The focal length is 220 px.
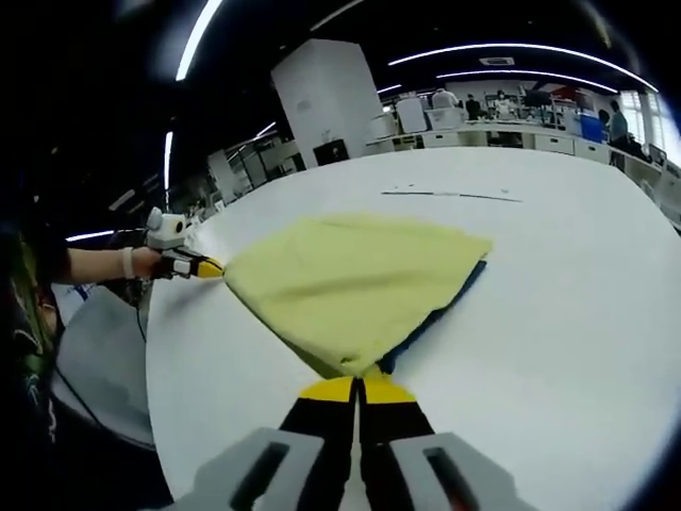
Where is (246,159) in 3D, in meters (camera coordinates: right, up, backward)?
(-2.701, 2.855, -4.682)

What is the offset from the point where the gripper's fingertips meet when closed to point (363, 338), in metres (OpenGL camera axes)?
(-0.004, 0.008, -0.029)

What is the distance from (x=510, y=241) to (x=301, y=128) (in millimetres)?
3321

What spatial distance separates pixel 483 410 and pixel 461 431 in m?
0.02

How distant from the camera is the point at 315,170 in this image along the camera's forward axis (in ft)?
3.98

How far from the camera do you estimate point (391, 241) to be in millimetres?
271

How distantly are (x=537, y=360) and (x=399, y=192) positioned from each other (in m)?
0.40

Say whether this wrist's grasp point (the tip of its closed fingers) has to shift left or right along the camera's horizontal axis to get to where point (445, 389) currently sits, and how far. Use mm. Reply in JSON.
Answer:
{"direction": "right", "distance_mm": 45}

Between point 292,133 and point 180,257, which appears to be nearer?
point 180,257

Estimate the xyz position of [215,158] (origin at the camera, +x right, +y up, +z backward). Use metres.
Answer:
(-3.396, 2.814, -4.241)

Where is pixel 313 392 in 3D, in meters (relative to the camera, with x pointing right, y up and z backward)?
(-0.018, -0.055, -0.091)

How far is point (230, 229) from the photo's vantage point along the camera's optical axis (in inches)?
27.22

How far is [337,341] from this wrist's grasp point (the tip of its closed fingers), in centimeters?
4.2

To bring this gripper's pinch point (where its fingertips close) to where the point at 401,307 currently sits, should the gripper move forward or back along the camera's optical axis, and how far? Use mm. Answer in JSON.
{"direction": "forward", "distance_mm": 45}

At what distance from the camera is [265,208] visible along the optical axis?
770 millimetres

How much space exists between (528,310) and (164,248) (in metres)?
0.52

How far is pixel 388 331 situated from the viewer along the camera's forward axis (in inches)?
6.18

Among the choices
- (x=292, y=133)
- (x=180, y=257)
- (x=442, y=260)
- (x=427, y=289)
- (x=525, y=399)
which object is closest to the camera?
(x=525, y=399)

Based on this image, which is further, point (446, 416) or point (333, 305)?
point (333, 305)

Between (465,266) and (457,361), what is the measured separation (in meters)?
0.10

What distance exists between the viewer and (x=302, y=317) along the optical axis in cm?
20.1

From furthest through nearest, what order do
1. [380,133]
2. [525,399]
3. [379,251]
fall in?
[380,133] > [379,251] > [525,399]

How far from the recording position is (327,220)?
1.302 feet

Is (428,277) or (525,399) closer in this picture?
(525,399)

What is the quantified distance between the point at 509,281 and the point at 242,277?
340 millimetres

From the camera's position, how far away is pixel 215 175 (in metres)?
4.39

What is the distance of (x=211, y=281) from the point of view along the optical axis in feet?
1.22
